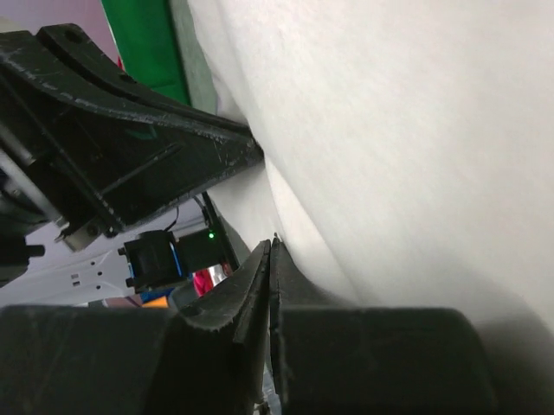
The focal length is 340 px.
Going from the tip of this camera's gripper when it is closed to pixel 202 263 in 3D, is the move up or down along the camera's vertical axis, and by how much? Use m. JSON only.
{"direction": "down", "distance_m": 0.070}

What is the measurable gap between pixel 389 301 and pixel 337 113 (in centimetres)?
5.0

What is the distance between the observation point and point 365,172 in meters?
0.082

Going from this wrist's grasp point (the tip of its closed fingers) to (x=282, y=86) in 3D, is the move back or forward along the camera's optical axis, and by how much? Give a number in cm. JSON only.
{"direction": "back", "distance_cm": 4.3}

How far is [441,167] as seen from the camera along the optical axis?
62 millimetres

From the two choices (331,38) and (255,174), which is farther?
(255,174)

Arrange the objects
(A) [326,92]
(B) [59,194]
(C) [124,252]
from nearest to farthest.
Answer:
(A) [326,92] → (B) [59,194] → (C) [124,252]

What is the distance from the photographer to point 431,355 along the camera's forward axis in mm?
31

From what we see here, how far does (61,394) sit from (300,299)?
5.9cm

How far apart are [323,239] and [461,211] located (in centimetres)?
5.7

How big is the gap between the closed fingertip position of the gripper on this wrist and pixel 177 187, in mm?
56

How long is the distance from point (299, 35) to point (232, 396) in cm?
8.8

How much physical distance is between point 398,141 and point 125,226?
14.2cm

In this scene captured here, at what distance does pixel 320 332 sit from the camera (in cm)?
3.2

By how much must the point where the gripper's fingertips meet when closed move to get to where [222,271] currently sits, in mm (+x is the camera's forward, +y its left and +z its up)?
(433, 99, -95)

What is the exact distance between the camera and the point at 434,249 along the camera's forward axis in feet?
0.222

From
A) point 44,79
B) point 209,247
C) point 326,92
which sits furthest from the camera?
point 209,247

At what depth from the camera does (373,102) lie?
0.241 feet

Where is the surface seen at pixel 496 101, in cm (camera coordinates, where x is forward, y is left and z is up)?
(5.0, -3.2, 1.6)

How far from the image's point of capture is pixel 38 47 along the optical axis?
5.94 inches

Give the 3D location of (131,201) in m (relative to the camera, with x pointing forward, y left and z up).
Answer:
(0.170, 0.077, 0.002)

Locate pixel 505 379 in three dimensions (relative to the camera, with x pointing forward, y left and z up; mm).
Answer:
(59, -39, -31)

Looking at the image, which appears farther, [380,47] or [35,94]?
[35,94]

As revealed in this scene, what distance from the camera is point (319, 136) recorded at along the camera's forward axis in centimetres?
9.6

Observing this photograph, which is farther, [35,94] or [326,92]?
[35,94]

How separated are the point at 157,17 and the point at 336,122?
1.168ft

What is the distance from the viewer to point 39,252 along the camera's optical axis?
0.257 meters
